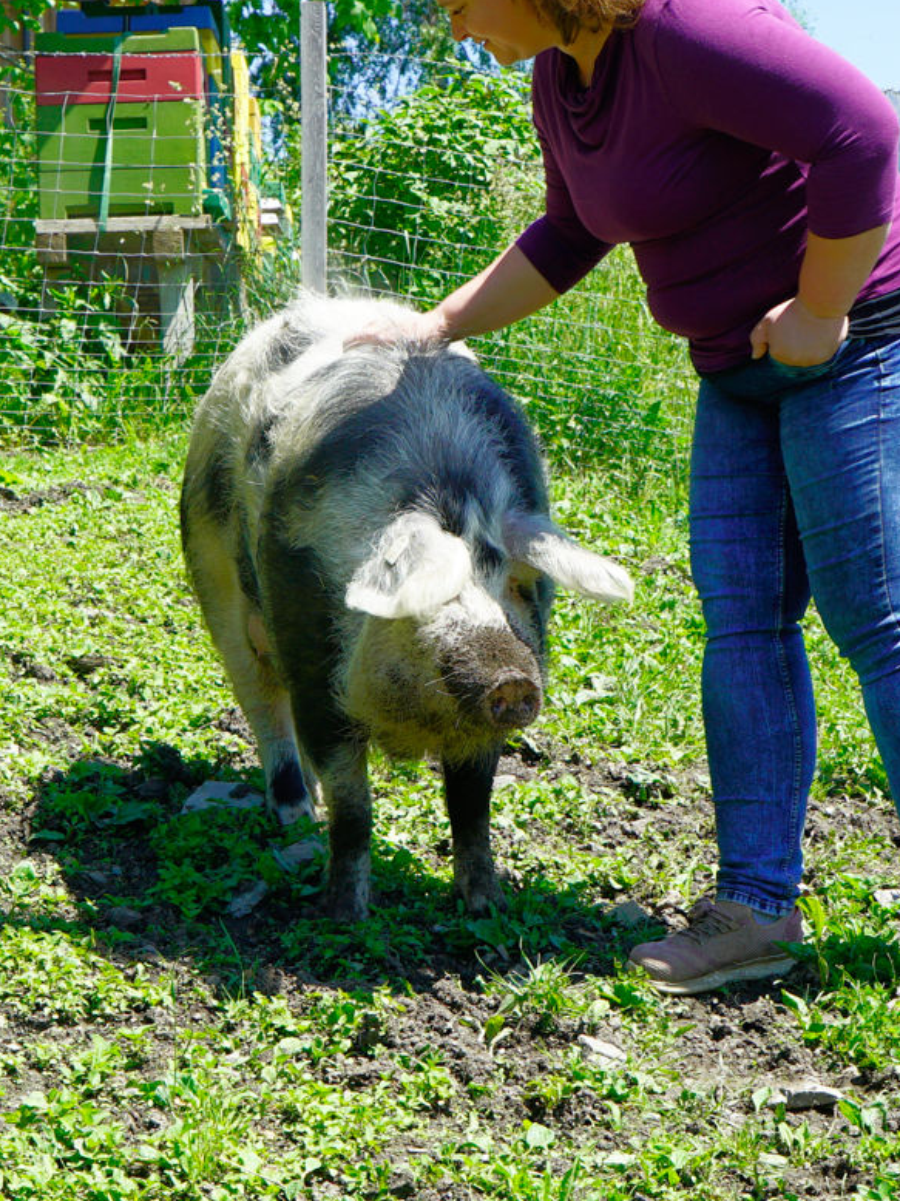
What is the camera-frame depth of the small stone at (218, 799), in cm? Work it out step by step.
Edges: (183, 801), (263, 797)
Actual size across the view: about 20.2 cm
Apparent size = sqrt((263 - 183)^2 + (801 - 797)^2) = 80 px
Focal length: about 1730 px
Distance from the camera = focal length * actual size / apparent size = 1730 * 20.2 / 80 = 436.8 cm
